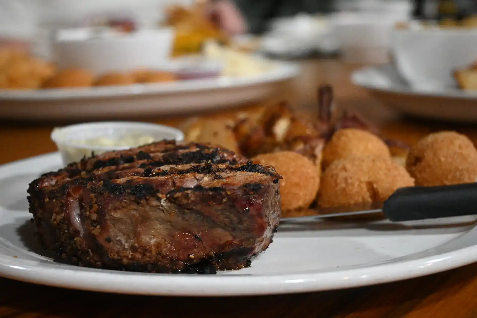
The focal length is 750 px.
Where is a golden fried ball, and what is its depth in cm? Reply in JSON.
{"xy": [361, 180], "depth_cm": 35.1}
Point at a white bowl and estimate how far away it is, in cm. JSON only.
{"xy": [107, 138], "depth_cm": 42.5}
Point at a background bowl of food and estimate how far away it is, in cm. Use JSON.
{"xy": [112, 49], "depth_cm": 68.3}
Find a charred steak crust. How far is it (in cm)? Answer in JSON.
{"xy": [158, 210], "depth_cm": 28.9}
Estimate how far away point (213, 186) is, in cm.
29.1
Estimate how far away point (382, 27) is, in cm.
91.8
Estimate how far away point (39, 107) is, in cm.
56.4
